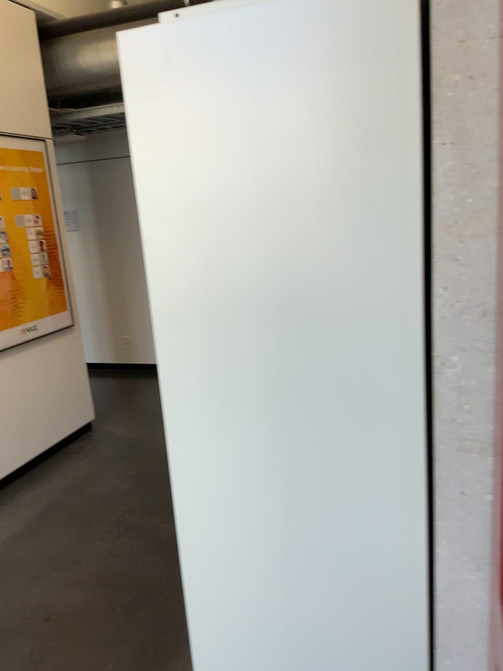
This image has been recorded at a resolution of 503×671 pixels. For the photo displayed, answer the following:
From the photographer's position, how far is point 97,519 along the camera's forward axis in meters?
3.02

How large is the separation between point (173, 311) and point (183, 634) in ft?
5.29

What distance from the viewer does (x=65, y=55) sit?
12.8 feet

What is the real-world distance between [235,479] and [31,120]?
3302mm

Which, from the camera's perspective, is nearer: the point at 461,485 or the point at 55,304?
the point at 461,485

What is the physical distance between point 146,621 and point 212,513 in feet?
4.58

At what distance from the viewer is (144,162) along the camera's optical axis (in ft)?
3.29

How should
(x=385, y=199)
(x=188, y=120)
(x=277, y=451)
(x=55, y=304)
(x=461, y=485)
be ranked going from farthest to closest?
(x=55, y=304), (x=277, y=451), (x=188, y=120), (x=385, y=199), (x=461, y=485)

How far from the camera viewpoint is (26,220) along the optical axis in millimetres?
3545

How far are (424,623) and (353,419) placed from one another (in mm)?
406

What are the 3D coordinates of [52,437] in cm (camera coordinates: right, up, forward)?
(-135, -75, 381)

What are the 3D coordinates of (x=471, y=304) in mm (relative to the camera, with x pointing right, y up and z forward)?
(301, 33, 758)

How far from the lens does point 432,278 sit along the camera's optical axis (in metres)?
0.77

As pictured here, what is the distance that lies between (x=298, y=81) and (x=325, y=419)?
57cm

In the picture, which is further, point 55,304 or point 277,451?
point 55,304

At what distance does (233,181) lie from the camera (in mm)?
957

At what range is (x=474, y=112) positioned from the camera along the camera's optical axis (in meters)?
0.70

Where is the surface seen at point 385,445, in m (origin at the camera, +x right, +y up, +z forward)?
(0.24, -0.21, 0.98)

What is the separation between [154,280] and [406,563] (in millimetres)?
699

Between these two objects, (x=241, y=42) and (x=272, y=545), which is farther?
(x=272, y=545)

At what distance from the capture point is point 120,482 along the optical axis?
343cm

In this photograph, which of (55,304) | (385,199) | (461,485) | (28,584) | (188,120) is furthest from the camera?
(55,304)

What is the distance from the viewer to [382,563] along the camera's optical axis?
1029 millimetres
